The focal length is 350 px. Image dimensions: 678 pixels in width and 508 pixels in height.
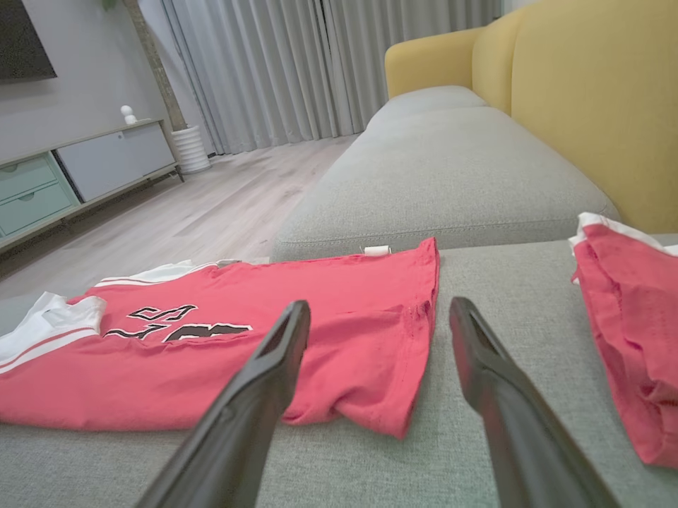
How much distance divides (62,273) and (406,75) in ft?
7.620

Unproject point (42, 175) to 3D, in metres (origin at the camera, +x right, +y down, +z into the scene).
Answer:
(-1.563, -0.413, 1.987)

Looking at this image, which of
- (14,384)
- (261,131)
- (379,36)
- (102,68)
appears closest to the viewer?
(14,384)

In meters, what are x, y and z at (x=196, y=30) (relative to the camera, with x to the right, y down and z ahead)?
(-1.307, -2.064, 3.477)

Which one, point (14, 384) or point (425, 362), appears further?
point (14, 384)

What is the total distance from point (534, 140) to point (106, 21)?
3.382 m

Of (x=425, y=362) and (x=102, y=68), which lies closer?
(x=425, y=362)

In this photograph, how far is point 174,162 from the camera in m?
2.932

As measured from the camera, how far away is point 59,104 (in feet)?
7.985

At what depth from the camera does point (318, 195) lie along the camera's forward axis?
27.00 inches

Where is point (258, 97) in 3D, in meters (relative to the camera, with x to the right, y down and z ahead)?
(-0.776, -1.532, 3.635)

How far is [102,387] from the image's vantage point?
246mm

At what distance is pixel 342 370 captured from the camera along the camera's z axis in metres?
0.204

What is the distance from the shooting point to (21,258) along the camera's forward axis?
6.613 feet

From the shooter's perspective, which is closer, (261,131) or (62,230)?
(62,230)

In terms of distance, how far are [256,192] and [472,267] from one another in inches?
81.51

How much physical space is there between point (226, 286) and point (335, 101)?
3440 mm

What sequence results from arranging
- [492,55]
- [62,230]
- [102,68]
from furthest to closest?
[102,68], [62,230], [492,55]

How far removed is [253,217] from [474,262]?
63.15 inches

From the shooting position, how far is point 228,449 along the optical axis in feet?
0.206

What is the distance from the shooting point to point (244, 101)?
367.7 centimetres

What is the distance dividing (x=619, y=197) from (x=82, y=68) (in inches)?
129.50

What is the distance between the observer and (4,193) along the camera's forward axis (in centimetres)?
181.4
